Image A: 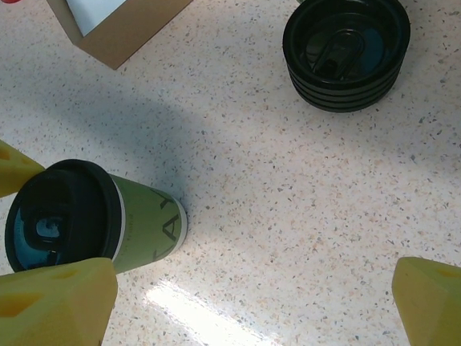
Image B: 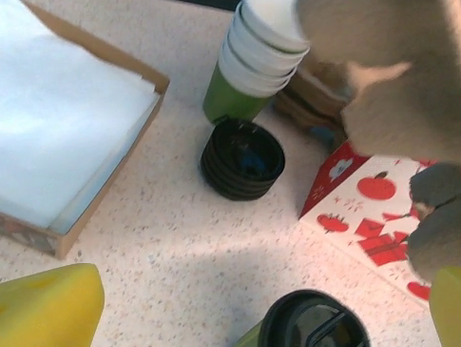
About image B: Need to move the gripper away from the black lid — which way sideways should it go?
Left.

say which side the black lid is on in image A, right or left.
Left.

